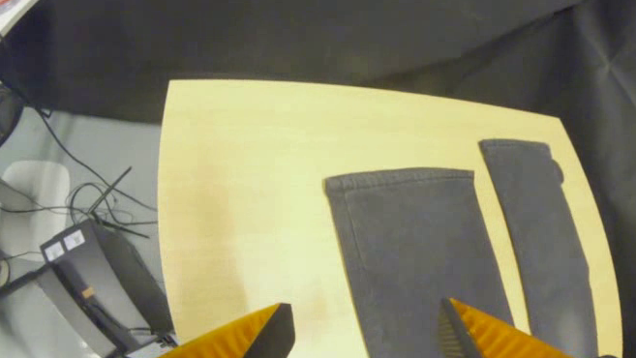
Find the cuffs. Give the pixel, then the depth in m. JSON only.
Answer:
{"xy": [400, 182], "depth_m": 0.378}

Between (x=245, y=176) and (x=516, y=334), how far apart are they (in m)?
0.297

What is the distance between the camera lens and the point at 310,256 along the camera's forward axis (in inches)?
12.55

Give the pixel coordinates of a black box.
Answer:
(101, 283)

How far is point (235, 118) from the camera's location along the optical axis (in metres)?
0.352

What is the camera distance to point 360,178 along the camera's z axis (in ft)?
1.199

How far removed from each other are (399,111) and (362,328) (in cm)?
32.8

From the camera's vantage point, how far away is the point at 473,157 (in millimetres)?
432

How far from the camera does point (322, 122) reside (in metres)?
0.383

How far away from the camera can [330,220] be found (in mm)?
341

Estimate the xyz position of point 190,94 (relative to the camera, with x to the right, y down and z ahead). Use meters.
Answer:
(-0.161, -0.116, 0.347)

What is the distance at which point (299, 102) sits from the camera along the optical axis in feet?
1.260

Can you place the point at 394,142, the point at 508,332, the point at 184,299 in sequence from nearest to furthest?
1. the point at 508,332
2. the point at 184,299
3. the point at 394,142

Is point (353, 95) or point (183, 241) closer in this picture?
point (183, 241)

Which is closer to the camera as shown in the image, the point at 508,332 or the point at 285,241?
the point at 508,332

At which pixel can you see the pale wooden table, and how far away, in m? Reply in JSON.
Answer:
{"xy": [233, 193], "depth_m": 0.321}

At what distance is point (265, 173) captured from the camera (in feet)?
1.114

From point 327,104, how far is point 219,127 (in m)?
0.144

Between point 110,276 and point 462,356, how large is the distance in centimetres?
77.3

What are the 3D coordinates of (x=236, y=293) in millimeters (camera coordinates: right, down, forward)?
(-85, 128, 284)

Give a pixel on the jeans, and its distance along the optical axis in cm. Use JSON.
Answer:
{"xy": [416, 280], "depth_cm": 33.0}
